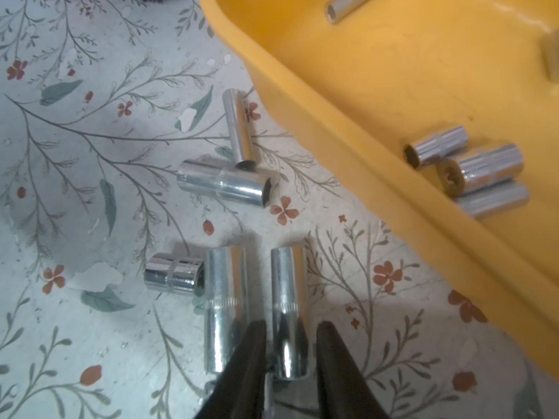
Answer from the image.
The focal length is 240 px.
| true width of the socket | 1.5 centimeters |
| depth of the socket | 10.9 centimeters |
